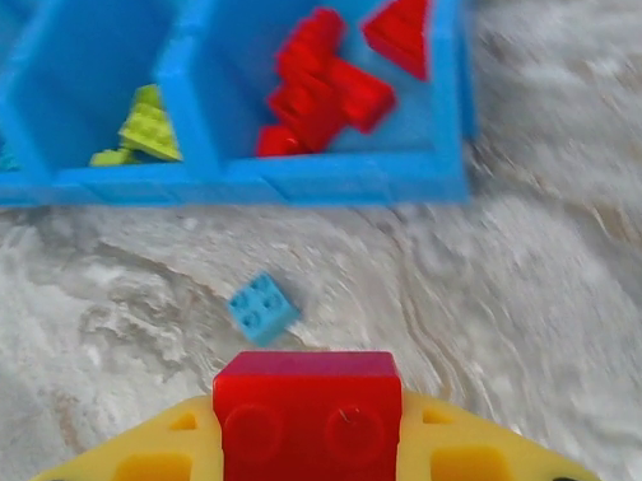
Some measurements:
**Question:** If you measured from the camera, would the red studded plastic brick at (306, 433) or the bright blue three-compartment plastic tray at (325, 180) be closer?
**Answer:** The red studded plastic brick.

**Question:** what is distance of the red bin at (450, 83) to the camera
**Answer:** About 223 mm.

**Question:** How far does point (73, 419) lie from the point of view of this shot?
**Answer:** About 329 mm.

**Question:** Using depth, how far is the red bin at (450, 83) from the red studded plastic brick at (306, 433)?
**Answer:** About 184 mm.

**Question:** What's the distance from my viewpoint to point (134, 15)?
**Answer:** About 430 mm.

**Question:** What's the camera's distance to point (241, 396)?
**Answer:** About 82 mm.

**Question:** Between point (417, 383) and point (119, 448), which is at greater depth?
**Answer:** Point (417, 383).

**Question:** Nearer to camera: point (473, 426), or point (283, 270)?
**Answer:** Point (473, 426).

